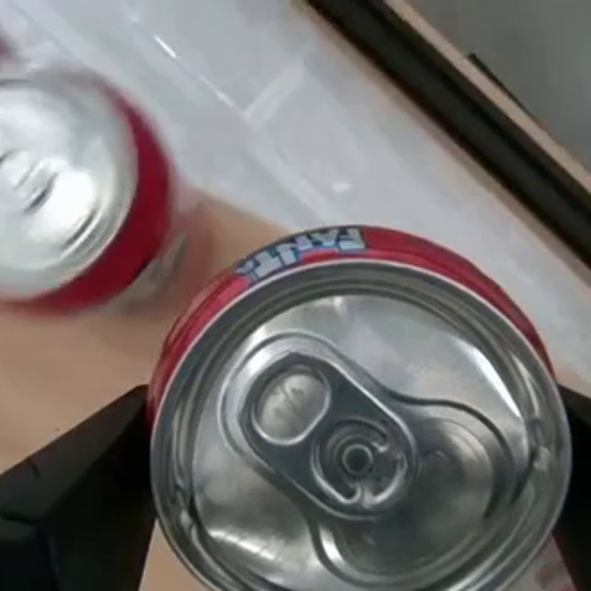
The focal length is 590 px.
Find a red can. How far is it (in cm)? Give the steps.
Position in the image: (35, 176)
Edge pixels: (22, 62), (49, 308)
Apparent span = sqrt((49 - 22)**2 + (308 - 62)**2) = 247 px
Physical span ~ 5.9 cm
Distance = focal length * physical span / apparent span = 590 * 5.9 / 247 = 14.1 cm
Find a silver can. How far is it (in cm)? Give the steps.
Position in the image: (363, 455)
Edge pixels: (155, 434), (568, 434)
Apparent span = 568 - 155 = 413 px
Physical span ~ 5.7 cm
Distance = focal length * physical span / apparent span = 590 * 5.7 / 413 = 8.1 cm
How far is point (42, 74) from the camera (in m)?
0.137
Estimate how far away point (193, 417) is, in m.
0.082
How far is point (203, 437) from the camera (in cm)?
8.2
